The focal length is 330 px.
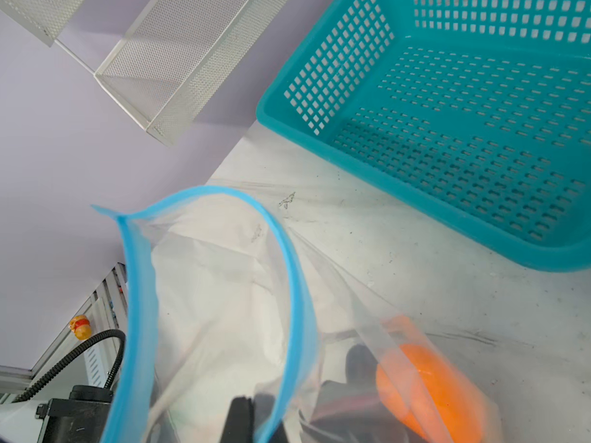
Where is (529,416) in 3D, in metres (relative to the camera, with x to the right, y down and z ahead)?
(0.168, 0.135, 0.266)

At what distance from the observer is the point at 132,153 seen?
20.92 inches

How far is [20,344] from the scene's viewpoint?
1.876 feet

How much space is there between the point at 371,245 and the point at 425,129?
0.14 metres

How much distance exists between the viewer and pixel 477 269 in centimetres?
32.4

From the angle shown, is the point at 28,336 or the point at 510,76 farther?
the point at 28,336

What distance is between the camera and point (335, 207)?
425 mm

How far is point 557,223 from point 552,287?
0.05 metres

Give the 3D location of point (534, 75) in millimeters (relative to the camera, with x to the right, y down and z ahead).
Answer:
(240, -140, 375)

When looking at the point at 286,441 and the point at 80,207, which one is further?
the point at 80,207

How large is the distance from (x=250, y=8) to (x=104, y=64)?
21.4 cm

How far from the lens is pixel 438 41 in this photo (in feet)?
1.48

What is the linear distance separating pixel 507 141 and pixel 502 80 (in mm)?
77

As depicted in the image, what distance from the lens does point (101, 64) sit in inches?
16.39

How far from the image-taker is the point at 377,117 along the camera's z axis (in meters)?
0.45

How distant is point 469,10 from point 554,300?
12.00 inches

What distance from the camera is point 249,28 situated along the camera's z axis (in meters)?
0.40

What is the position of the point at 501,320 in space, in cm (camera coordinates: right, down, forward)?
(16.8, 7.7, 30.0)

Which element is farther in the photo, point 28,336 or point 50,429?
point 28,336

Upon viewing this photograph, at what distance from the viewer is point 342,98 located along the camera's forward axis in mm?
471

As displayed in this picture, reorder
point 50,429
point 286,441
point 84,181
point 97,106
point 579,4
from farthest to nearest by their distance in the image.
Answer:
point 84,181 > point 97,106 > point 579,4 > point 50,429 > point 286,441

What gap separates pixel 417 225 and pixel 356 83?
0.709 feet

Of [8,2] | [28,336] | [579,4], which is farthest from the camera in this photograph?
[28,336]
